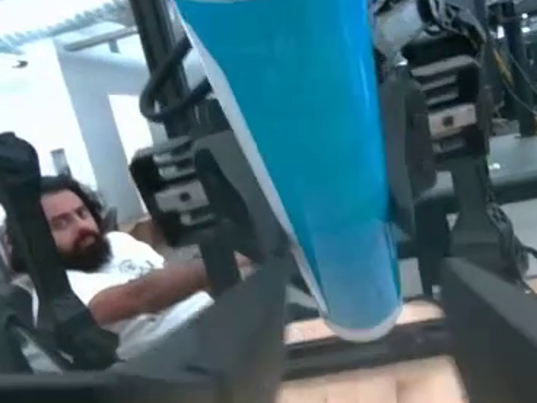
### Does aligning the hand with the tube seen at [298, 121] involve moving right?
no

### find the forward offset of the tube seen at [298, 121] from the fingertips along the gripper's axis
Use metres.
0.039

